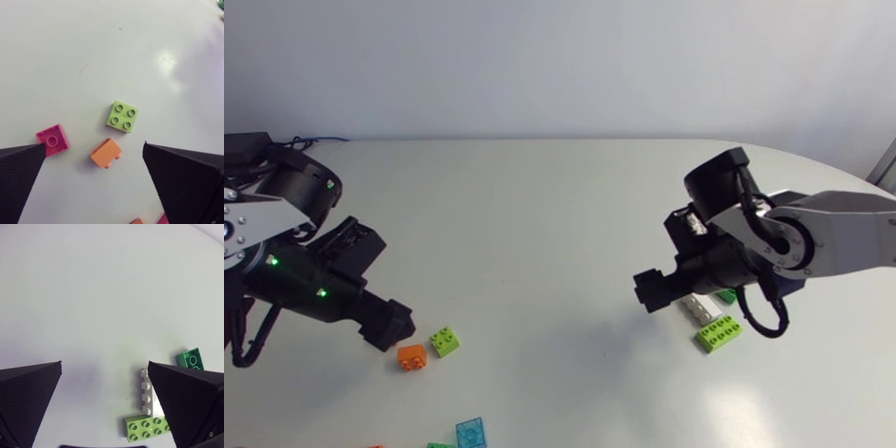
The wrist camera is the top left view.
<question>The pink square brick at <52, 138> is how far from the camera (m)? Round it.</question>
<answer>0.18 meters</answer>
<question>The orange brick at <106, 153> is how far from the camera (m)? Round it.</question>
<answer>0.17 meters</answer>
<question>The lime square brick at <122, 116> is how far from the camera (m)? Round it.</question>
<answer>0.19 meters</answer>
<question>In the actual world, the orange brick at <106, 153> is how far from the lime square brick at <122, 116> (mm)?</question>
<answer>48 millimeters</answer>
